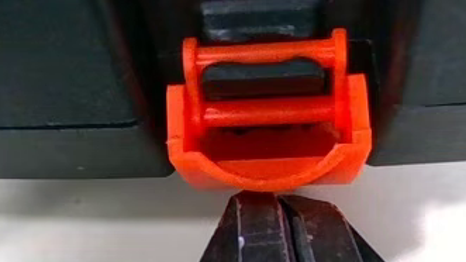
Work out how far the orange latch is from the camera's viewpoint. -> approximately 7.5 cm
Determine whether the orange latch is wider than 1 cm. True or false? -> true
